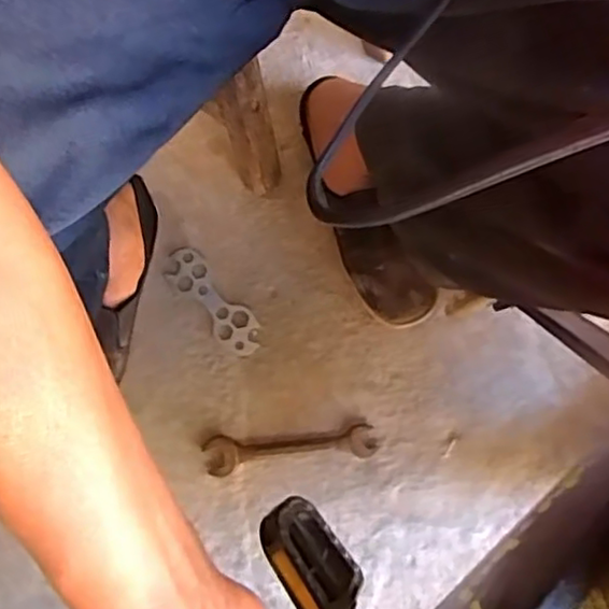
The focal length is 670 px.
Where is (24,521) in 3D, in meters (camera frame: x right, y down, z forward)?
(-0.108, 0.080, 0.261)

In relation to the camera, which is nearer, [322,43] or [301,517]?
[301,517]

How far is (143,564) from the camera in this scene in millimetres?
291

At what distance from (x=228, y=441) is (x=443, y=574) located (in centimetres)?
22.4

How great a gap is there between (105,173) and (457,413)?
17.89 inches

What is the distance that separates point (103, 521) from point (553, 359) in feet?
1.759

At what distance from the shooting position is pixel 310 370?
0.682 m

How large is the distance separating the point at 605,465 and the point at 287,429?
0.894 ft

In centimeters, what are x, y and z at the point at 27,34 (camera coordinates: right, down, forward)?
(-13.8, -13.3, 30.4)

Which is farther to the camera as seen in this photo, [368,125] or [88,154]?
[368,125]

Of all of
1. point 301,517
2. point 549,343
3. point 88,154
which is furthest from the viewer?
point 549,343

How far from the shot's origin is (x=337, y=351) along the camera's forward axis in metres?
0.691

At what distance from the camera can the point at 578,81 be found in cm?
35.6

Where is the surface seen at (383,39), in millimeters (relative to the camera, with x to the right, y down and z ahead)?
(52, -178, 434)

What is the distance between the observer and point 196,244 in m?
0.701

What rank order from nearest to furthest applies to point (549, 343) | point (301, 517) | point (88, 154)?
1. point (88, 154)
2. point (301, 517)
3. point (549, 343)

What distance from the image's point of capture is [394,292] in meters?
0.665

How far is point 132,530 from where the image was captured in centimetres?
28.6

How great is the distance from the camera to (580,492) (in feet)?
1.678

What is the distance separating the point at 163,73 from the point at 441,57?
0.651ft

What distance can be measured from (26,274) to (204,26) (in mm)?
222

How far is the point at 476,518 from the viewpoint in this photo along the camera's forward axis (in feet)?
2.217
